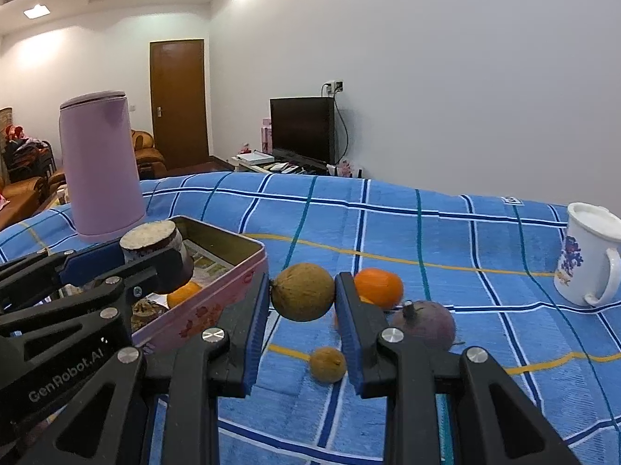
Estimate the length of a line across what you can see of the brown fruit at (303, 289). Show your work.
Actual size ~ 2.5 cm
Edge pixels: (303, 262), (303, 322)
Size in pixels = 322 - 262 = 60 px
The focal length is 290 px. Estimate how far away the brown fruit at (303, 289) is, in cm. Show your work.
Depth = focal length * actual size / size in pixels = 290 * 2.5 / 60 = 12.1 cm
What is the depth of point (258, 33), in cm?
251.0
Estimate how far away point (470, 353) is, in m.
0.06
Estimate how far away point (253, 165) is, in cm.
227.4
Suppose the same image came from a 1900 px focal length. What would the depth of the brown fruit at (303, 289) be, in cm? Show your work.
Depth = focal length * actual size / size in pixels = 1900 * 2.5 / 60 = 79.2 cm
